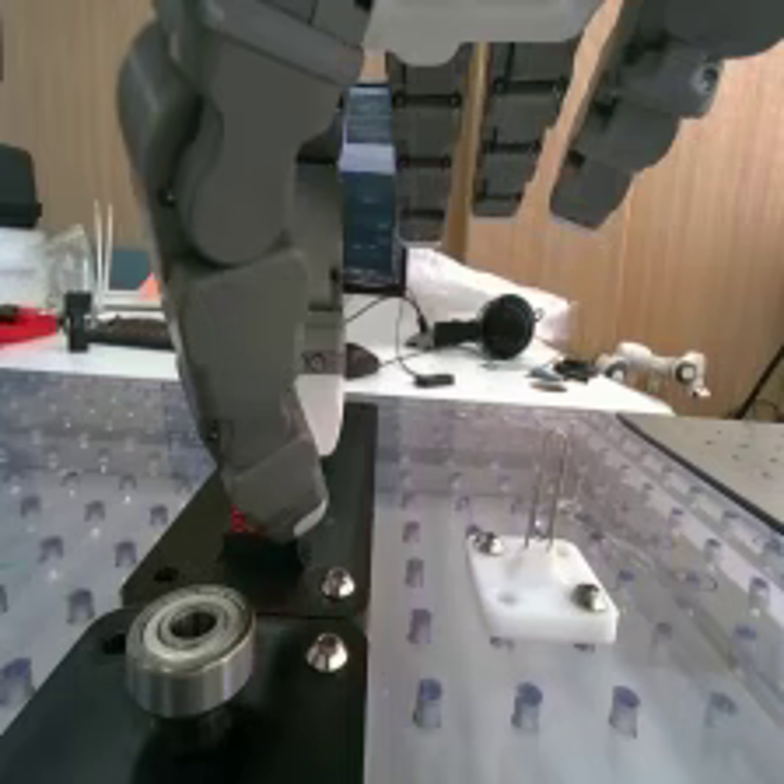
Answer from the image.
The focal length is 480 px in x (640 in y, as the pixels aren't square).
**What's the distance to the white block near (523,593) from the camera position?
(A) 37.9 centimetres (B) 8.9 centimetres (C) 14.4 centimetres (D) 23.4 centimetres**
(C) 14.4 centimetres

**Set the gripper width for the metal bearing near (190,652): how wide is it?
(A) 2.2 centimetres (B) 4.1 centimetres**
(A) 2.2 centimetres

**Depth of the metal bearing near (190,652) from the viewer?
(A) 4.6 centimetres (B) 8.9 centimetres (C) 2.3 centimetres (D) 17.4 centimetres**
(B) 8.9 centimetres

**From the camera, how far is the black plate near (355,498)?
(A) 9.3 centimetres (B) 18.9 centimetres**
(B) 18.9 centimetres

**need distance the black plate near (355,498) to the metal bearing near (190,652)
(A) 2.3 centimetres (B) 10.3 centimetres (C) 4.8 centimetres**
(B) 10.3 centimetres

